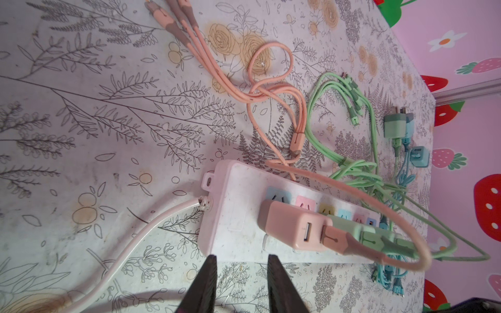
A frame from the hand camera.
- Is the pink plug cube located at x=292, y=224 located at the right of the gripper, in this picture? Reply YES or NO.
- YES.
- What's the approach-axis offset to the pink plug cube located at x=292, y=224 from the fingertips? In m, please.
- Around 0.031m.
